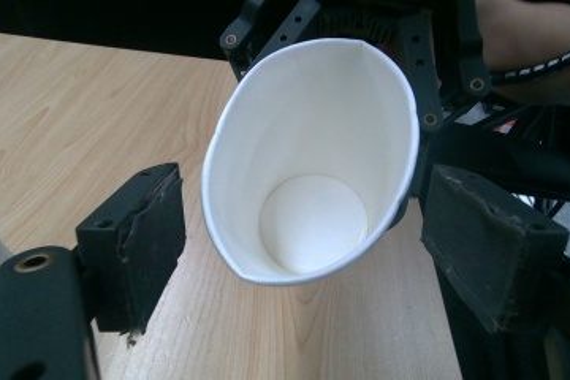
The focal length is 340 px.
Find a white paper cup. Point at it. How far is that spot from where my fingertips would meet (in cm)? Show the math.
Where the fingertips would meet: at (314, 196), depth ≈ 11.2 cm
White paper cup: at (309, 162), depth ≈ 13.9 cm
Ahead = object depth - fingertip depth = 13.9 - 11.2 = 2.7 cm
Right of the fingertips ≈ 0.1 cm
Down from the fingertips ≈ -1.3 cm
Total distance = √(ahead² + right² + down²) = √(2.7² + 0.1² + (-1.3)²) = 3.0 cm
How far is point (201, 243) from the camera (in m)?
0.263
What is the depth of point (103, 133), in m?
0.342
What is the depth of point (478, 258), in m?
0.082
